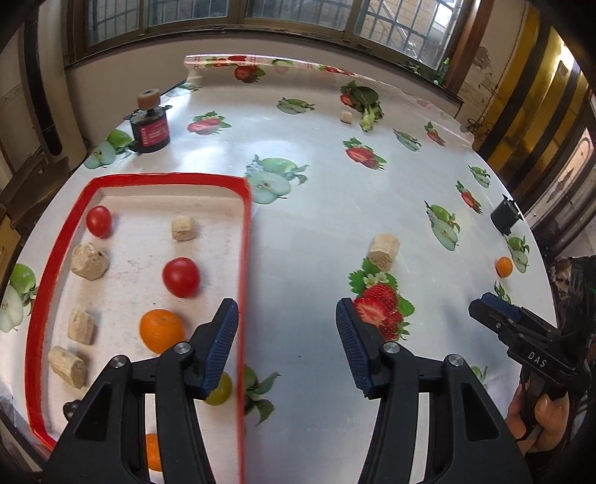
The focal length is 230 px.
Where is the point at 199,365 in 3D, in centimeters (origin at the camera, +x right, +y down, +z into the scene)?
(-3.1, 4.4, 7.0)

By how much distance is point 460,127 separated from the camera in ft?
1.647

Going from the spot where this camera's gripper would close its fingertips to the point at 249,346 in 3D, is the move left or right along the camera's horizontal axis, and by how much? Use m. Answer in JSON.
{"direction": "left", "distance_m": 0.029}

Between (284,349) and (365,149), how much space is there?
34.6cm

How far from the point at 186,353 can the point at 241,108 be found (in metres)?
0.438

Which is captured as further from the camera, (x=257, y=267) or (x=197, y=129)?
(x=197, y=129)

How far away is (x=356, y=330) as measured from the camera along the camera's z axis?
0.089 m

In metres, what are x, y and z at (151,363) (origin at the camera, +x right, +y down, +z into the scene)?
(-0.053, 0.047, 0.070)

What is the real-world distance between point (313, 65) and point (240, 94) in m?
0.177

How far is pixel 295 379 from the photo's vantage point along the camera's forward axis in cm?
15.9

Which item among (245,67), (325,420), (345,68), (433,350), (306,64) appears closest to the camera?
(325,420)

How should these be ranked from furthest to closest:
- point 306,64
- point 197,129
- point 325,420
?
point 306,64, point 197,129, point 325,420

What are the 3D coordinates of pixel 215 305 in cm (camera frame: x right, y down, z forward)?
(-5.9, 5.1, 18.1)

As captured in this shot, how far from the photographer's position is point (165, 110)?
0.261m

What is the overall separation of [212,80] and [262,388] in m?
0.607

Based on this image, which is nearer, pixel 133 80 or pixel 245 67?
pixel 245 67

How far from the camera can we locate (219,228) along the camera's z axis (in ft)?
0.732

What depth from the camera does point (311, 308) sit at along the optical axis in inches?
7.70

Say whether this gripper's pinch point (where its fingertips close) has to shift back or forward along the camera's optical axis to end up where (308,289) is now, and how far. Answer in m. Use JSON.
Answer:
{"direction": "forward", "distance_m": 0.075}

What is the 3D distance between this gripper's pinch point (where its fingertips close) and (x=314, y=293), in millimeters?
78

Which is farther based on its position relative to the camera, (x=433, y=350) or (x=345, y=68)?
(x=345, y=68)

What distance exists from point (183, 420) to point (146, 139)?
0.341m

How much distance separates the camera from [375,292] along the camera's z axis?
0.703 feet

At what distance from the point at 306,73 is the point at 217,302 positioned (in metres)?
0.545

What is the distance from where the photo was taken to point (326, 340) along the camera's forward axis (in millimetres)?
181

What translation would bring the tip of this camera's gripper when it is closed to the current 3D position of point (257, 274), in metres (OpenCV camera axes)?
(-0.026, -0.008, 0.074)

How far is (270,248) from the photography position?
0.222 m
